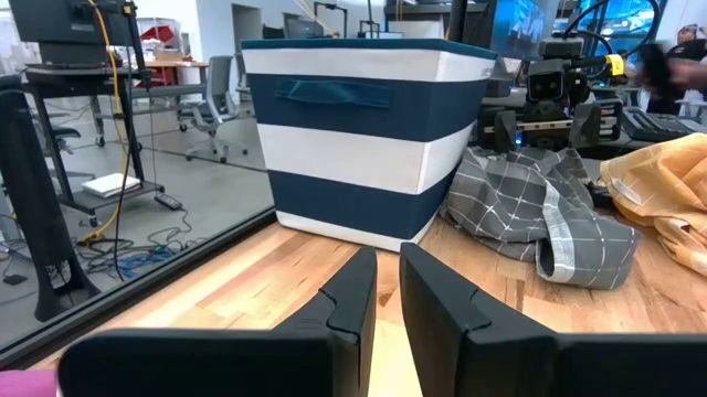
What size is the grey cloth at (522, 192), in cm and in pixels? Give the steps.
Real size ≈ 24.0 cm
Opposite edges: (463, 159), (633, 255)
Size in the image = √((633 − 463)² + (255 − 159)²) = 195 px
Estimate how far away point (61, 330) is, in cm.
32.8
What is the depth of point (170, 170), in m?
3.862
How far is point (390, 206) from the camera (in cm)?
45.3
